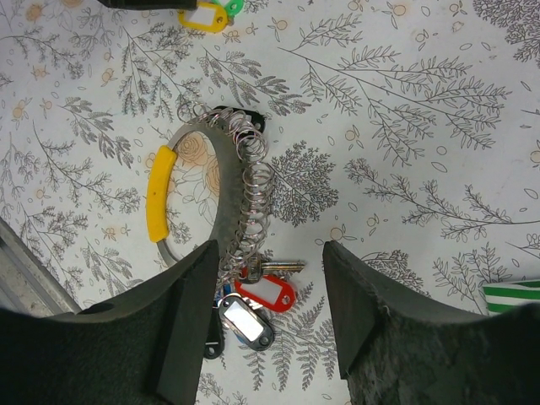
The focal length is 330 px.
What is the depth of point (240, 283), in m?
0.252
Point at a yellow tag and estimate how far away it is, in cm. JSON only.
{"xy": [208, 18], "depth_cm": 27.5}
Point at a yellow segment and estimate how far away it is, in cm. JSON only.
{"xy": [165, 158], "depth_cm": 27.7}
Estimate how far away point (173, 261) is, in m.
0.273
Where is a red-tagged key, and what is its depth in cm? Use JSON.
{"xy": [272, 293], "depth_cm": 24.2}
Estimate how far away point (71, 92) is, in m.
0.321
